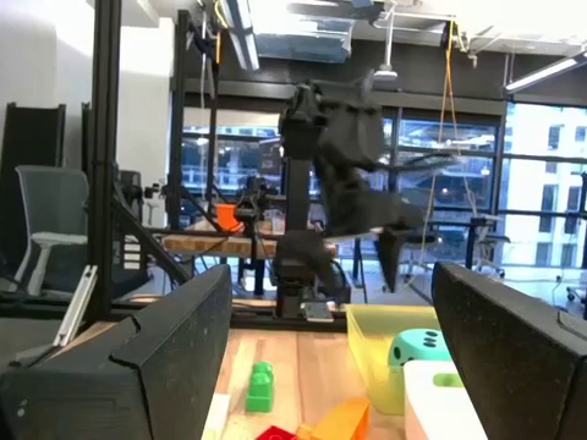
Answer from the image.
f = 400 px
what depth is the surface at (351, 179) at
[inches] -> 18.1in
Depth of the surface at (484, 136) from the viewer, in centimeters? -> 429.5cm
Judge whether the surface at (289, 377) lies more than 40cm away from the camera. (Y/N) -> Y
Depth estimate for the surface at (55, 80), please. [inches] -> 139.3in
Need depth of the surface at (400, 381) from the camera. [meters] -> 0.483m
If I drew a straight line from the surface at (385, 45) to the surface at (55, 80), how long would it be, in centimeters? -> 311.1cm
